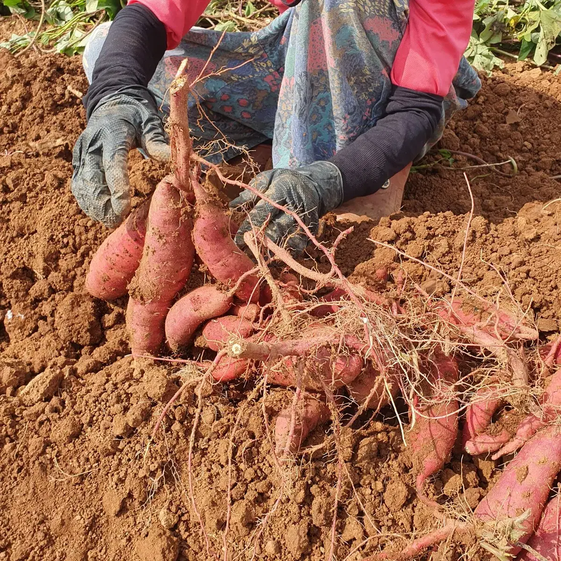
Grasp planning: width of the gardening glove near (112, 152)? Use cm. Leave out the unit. 10.8
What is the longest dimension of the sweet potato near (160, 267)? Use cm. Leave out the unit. 19.7
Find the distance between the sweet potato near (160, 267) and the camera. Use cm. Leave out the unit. 92.9
